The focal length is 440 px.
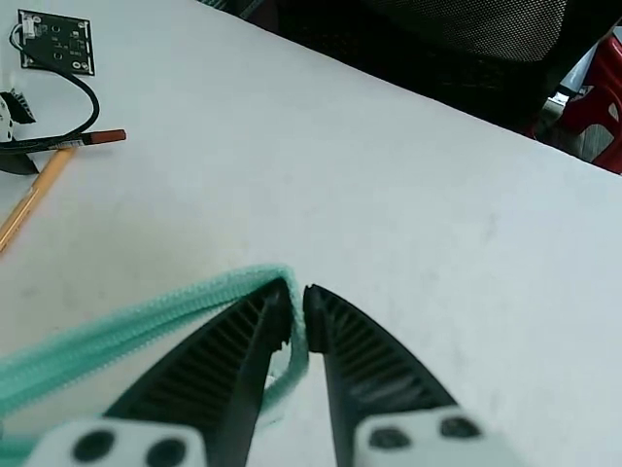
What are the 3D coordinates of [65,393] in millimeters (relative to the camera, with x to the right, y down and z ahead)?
(-153, 96, 264)

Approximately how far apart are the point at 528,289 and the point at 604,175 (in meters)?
0.129

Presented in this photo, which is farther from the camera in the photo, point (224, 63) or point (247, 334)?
point (224, 63)

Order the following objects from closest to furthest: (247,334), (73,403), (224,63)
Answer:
(247,334), (73,403), (224,63)

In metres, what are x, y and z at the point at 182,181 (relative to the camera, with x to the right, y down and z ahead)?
(-0.102, -0.038, 0.322)

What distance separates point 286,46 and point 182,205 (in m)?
0.169

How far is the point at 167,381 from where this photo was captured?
0.094m

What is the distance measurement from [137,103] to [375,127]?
0.618ft

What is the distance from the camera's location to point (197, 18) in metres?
0.377

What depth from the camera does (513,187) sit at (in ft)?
1.151

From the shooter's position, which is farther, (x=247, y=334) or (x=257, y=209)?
(x=257, y=209)

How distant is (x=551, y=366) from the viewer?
11.94 inches

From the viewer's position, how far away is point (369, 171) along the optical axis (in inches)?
13.50

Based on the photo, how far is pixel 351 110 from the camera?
0.361 m

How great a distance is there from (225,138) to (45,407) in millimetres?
213

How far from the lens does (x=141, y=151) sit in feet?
1.074

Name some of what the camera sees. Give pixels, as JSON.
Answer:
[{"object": "pouch", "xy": [137, 332]}]

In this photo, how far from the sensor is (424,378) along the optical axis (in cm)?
9.1
